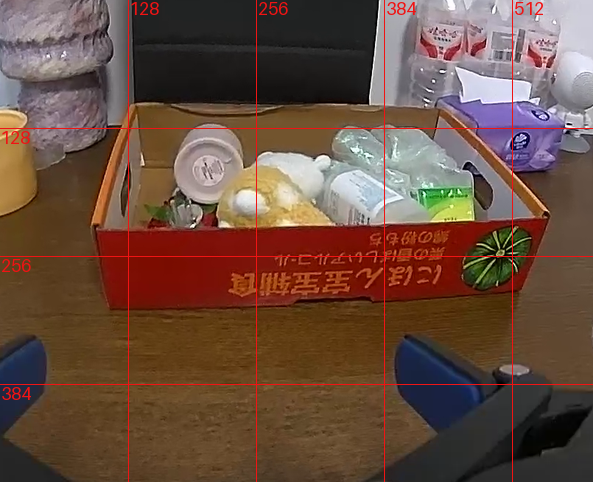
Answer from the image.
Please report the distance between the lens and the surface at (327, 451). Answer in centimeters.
29.6 cm
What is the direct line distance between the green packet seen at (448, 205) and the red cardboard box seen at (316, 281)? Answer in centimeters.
12.9 cm
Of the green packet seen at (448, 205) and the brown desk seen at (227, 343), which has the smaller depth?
the brown desk
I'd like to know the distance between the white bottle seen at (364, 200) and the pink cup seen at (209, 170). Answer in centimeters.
12.4 cm
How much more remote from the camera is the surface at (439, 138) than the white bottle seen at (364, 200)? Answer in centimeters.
17.1 cm
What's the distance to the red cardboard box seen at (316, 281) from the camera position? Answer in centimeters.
38.6 cm
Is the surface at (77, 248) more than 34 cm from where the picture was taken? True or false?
true
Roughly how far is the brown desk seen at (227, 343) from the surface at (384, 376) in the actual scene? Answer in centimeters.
10.6 cm
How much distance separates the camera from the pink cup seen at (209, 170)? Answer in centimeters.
43.0 cm
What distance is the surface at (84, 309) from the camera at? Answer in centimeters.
37.5 cm
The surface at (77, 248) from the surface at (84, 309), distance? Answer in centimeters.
8.2 cm
